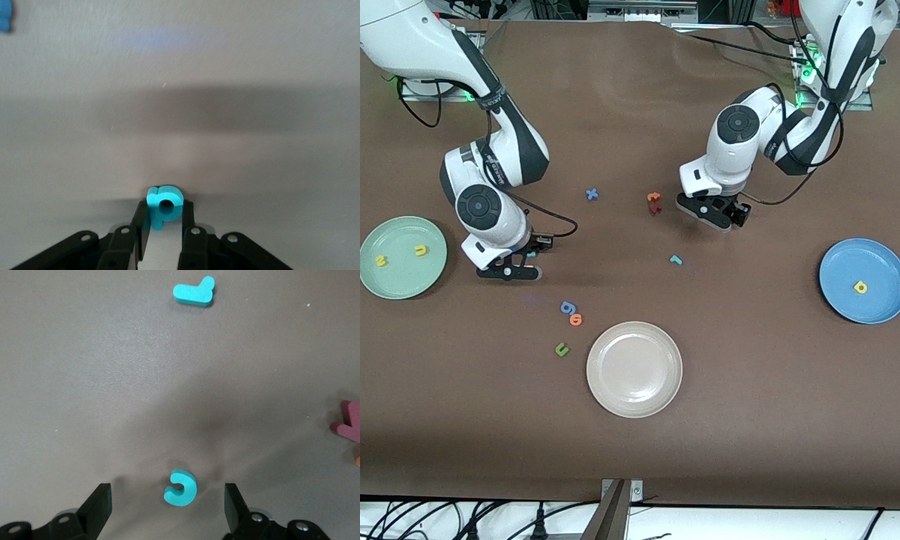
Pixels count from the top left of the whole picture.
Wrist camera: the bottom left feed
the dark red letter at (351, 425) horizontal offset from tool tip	12.4 centimeters to the right
